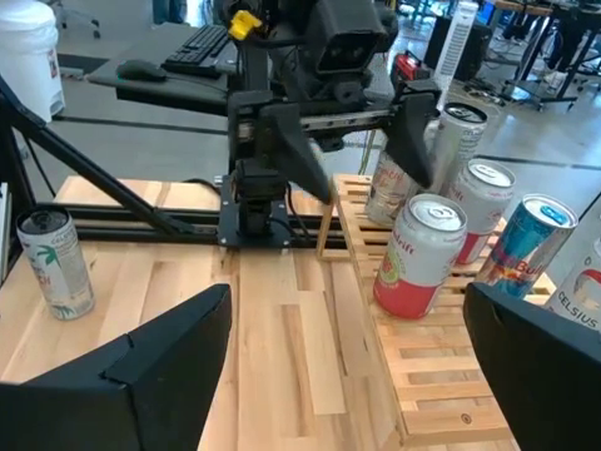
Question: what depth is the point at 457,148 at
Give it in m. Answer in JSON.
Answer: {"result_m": 0.486}

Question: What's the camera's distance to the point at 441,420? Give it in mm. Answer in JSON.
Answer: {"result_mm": 346}

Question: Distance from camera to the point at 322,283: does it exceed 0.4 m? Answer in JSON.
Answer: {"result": true}

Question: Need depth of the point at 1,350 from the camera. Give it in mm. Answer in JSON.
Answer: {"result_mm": 513}

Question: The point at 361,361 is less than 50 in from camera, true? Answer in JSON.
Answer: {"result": true}

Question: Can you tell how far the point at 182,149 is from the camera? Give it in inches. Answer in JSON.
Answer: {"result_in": 101.2}

